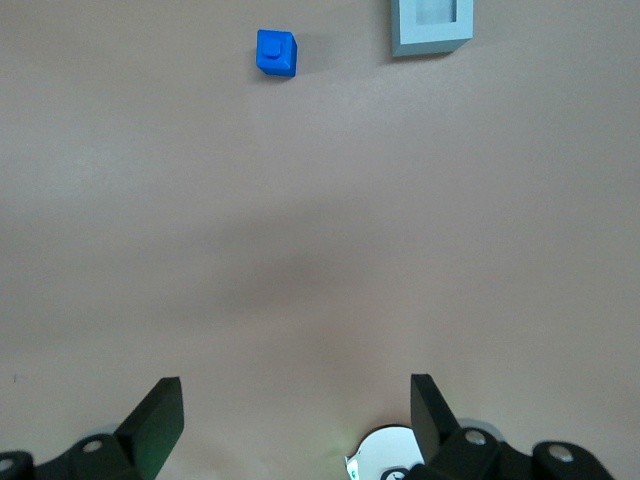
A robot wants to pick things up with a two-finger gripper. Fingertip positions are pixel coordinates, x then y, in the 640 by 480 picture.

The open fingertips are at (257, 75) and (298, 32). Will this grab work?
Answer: Yes

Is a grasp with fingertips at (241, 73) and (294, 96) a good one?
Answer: No

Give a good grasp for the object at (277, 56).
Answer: [[253, 52], [301, 55]]

